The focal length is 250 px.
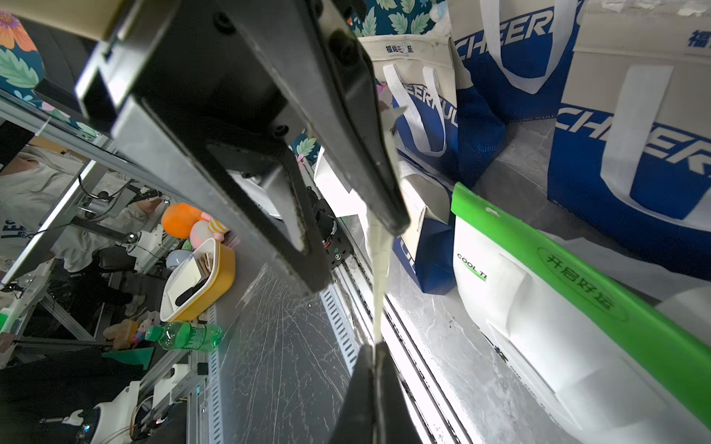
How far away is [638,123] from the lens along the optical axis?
214 millimetres

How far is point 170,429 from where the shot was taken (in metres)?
0.631

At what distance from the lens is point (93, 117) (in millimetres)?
85

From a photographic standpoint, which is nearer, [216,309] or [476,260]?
[476,260]

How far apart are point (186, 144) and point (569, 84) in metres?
0.322

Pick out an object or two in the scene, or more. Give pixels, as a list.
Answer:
- receipt [380,276]

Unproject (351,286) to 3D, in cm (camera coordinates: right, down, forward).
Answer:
(-3.3, 13.9, 52.9)

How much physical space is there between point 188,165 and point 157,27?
0.117 ft

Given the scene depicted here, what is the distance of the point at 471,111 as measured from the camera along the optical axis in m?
0.390

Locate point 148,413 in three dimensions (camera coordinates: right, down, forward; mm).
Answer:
(-587, 493, 668)

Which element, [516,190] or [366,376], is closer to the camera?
[366,376]

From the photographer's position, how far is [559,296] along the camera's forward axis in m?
0.164

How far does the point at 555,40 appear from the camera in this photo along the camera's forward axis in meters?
0.341

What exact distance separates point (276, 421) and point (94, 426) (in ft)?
1.875

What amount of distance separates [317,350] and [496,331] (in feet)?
1.200

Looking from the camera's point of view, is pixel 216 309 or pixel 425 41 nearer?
pixel 425 41

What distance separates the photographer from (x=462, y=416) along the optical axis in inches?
13.62

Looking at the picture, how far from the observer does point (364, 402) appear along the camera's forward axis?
7.0 centimetres
